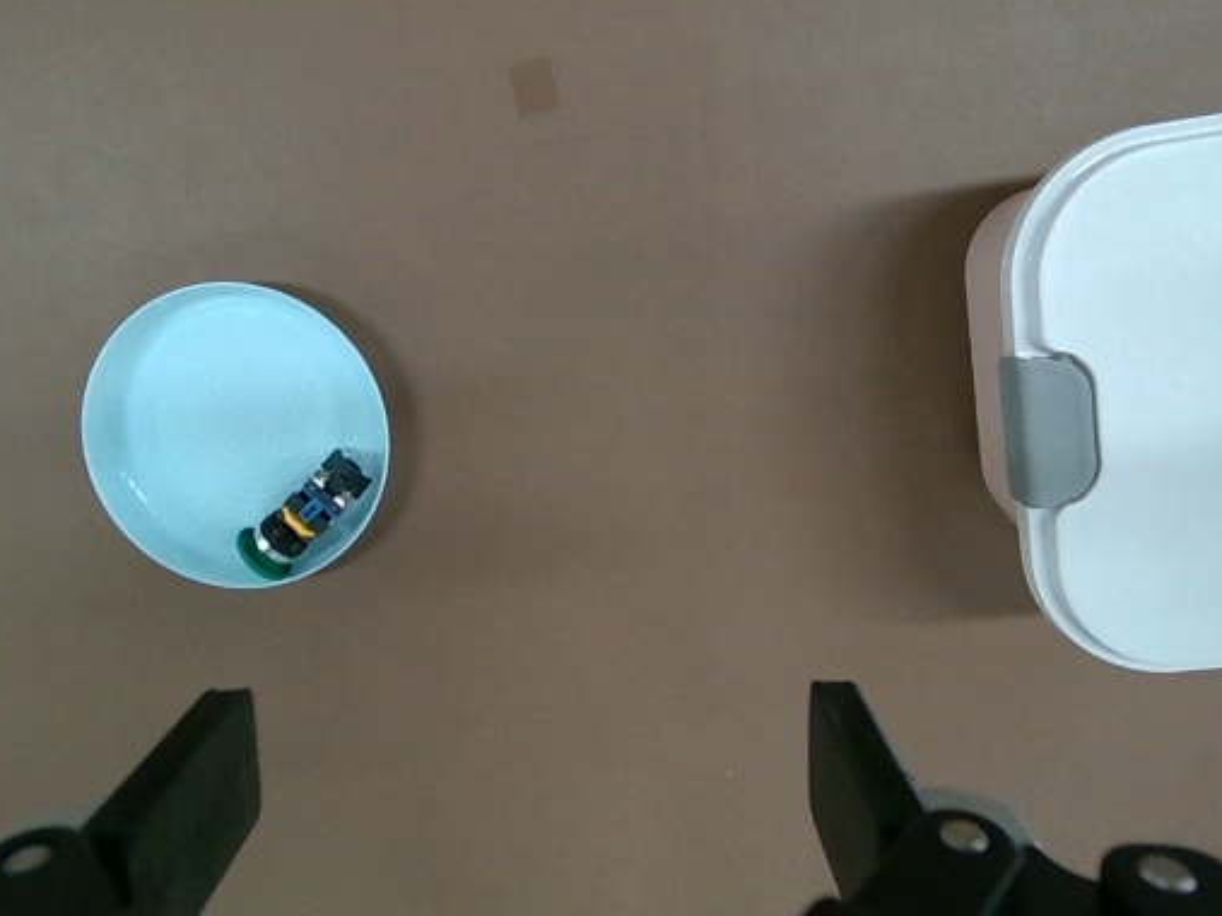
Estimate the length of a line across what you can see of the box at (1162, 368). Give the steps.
Physical span ≈ 23.2 cm
Edges: (1162, 124), (1162, 671)
Apparent span = 671 − 124 = 547 px
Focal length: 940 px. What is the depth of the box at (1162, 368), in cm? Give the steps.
Depth = focal length × physical span / apparent span = 940 × 23.2 / 547 = 39.9 cm
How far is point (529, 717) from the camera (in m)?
0.580
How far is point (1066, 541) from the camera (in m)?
0.393
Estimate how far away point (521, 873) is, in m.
0.595
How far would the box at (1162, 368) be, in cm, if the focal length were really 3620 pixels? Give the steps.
Depth = focal length × physical span / apparent span = 3620 × 23.2 / 547 = 153.5 cm
